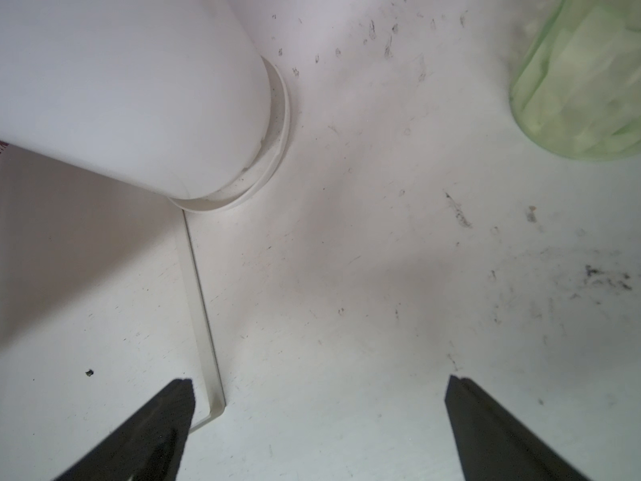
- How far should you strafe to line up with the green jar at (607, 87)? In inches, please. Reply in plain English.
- The sideways correction needed to align the end effector with the green jar at (607, 87) is 4.2 inches right.
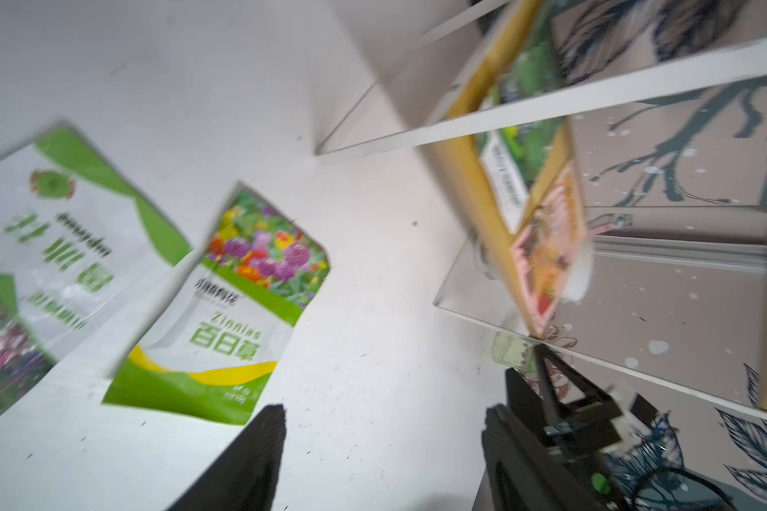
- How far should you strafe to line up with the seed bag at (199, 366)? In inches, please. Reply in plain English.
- The sideways correction needed to align the end effector with the seed bag at (199, 366) is 6.2 inches left.
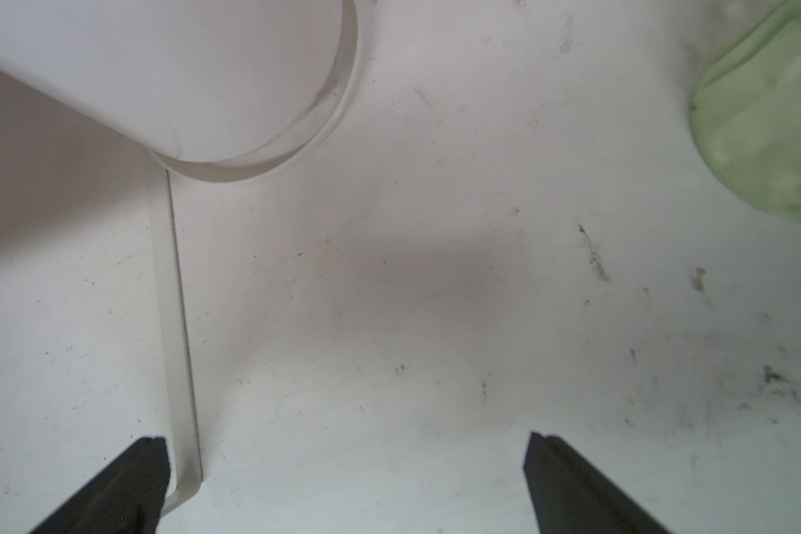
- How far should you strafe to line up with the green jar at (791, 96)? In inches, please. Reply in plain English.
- The sideways correction needed to align the end effector with the green jar at (791, 96) is 5.0 inches right.
